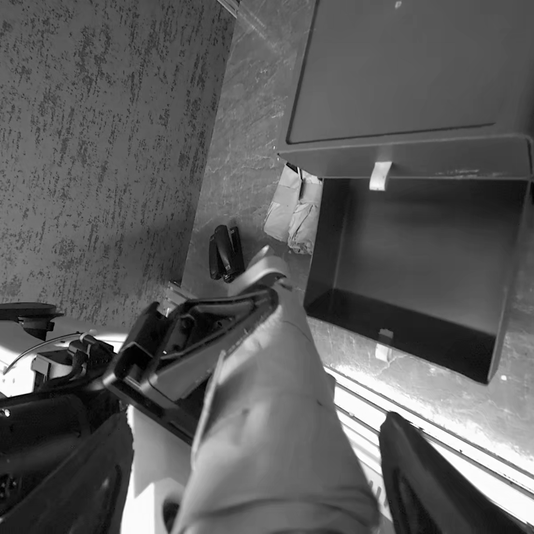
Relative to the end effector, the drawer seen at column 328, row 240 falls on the right.
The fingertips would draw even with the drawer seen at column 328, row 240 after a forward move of 29 centimeters.
